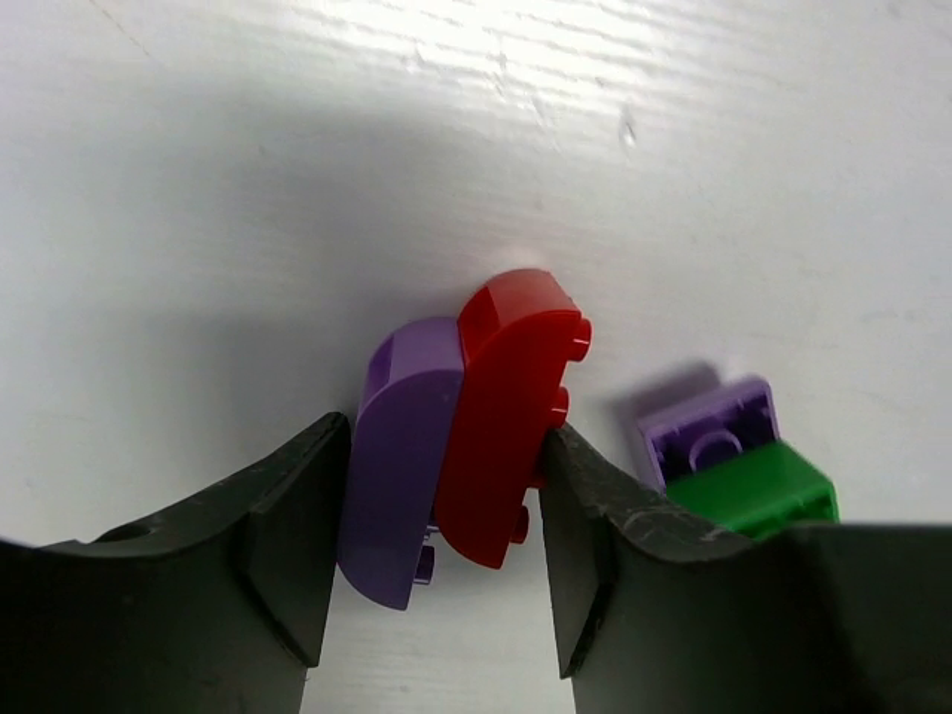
<question>Would choosing the purple brick located at x=414, y=372 be an error if the request was for whichever of the purple brick located at x=414, y=372 and the green brick located at x=768, y=490 is further left in the image?</question>
<answer>no</answer>
<question>If you stood in front of the camera looking at it, would the green brick located at x=768, y=490 be on your left?</question>
<answer>yes</answer>
